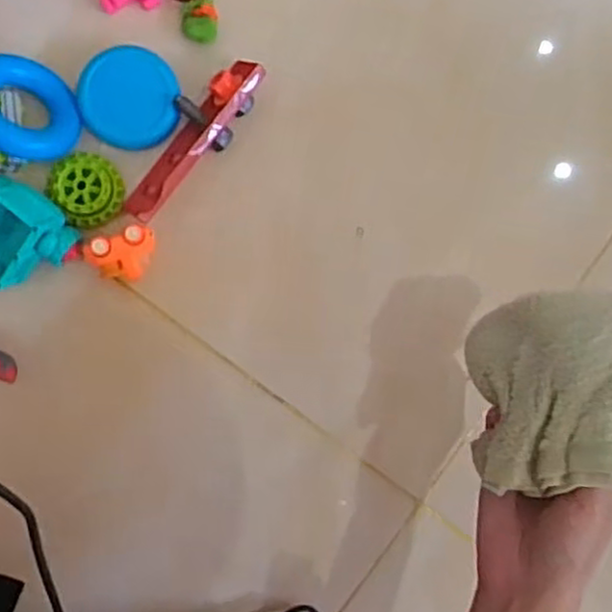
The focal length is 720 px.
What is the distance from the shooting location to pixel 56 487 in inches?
22.75

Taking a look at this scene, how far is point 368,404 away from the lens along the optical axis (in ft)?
1.947

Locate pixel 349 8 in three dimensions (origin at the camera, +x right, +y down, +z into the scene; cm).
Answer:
(3.7, -24.6, 60.3)

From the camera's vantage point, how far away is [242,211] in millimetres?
594

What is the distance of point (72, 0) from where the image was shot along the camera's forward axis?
1.901 feet

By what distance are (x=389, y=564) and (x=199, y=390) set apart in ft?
0.707

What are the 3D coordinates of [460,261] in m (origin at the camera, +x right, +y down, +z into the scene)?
(0.126, -0.036, 0.582)

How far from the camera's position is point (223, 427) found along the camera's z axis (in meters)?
0.583

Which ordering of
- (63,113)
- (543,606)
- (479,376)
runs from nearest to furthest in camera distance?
1. (543,606)
2. (479,376)
3. (63,113)

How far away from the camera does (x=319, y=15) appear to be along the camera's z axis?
1.962 feet

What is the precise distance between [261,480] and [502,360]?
25.7 centimetres

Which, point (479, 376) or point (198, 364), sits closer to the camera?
point (479, 376)

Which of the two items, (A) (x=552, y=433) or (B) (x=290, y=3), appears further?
(B) (x=290, y=3)

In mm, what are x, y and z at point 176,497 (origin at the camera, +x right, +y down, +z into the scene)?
(-105, 156, 579)

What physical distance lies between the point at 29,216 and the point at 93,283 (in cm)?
7.5

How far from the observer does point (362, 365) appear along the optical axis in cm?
60.2

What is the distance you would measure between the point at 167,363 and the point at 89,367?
63 mm

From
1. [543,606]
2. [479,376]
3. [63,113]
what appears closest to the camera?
[543,606]

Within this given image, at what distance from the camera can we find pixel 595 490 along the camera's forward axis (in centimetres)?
37.1

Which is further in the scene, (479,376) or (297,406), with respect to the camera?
(297,406)

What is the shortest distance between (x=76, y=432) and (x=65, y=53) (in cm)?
30.1

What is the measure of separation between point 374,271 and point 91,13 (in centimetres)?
30.2

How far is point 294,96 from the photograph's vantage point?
0.598 meters
